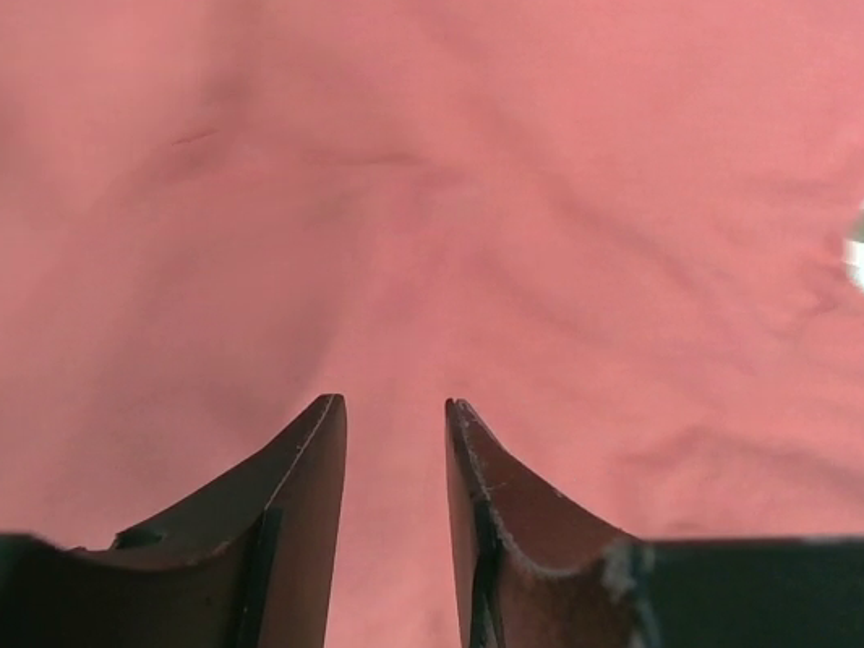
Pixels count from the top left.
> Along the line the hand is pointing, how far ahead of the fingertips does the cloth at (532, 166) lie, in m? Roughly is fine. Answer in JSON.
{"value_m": 0.09}
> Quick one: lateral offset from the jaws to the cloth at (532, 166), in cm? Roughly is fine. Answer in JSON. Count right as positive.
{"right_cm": 4}
